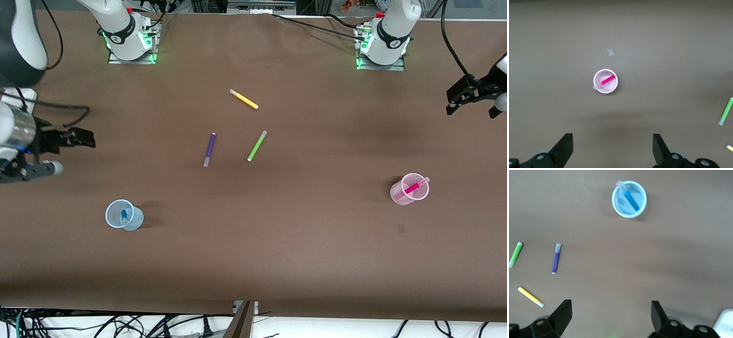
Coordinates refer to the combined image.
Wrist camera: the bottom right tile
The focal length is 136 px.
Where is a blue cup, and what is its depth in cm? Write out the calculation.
Position in the image: (617, 208)
Endpoints: (612, 199), (646, 199)
Span in the image = 646 - 612 = 34 px
Real span ≈ 9.3 cm
Distance from the camera = focal length × real span / span in the image = 136 × 9.3 / 34 = 37.2 cm
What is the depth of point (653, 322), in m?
0.137
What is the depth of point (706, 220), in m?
0.444
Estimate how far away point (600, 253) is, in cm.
51.5
